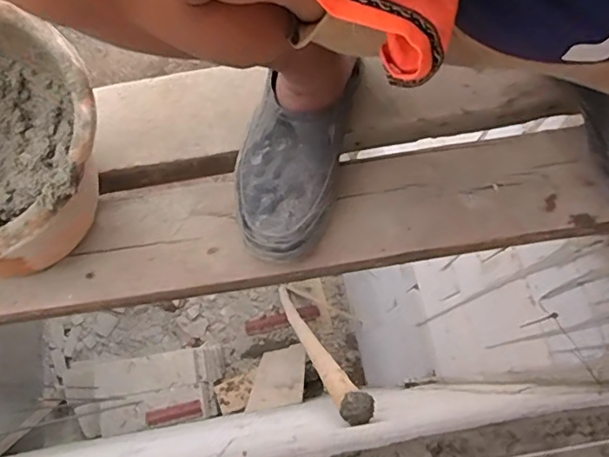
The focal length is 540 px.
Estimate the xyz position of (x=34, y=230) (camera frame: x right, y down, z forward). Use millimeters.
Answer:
(-212, 2, 409)

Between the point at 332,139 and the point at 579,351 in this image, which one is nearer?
the point at 332,139

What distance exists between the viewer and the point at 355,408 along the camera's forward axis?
104.9 cm

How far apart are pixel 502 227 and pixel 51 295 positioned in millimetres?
500

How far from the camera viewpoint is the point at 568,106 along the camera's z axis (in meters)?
0.700

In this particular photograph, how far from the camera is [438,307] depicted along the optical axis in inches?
71.55

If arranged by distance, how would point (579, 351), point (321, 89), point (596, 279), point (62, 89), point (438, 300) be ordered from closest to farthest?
point (62, 89) < point (321, 89) < point (596, 279) < point (579, 351) < point (438, 300)

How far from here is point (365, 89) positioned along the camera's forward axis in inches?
25.12

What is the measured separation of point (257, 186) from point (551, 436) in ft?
1.311

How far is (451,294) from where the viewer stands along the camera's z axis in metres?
1.680

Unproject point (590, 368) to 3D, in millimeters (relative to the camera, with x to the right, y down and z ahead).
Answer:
(519, 256, 1043)

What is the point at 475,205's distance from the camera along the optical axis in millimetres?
624

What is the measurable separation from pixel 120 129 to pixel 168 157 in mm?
69

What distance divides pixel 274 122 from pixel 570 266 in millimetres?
705

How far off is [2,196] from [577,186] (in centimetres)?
60.9

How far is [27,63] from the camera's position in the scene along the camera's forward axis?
0.512 meters

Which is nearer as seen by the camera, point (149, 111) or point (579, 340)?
point (149, 111)

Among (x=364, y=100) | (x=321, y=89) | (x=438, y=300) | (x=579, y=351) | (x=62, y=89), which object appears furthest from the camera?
(x=438, y=300)

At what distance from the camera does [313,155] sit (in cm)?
57.4

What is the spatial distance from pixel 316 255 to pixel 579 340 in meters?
0.690

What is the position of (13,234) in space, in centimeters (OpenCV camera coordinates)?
(-22.5, 0.4, 40.1)

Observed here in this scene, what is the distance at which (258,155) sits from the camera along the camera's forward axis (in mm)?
591
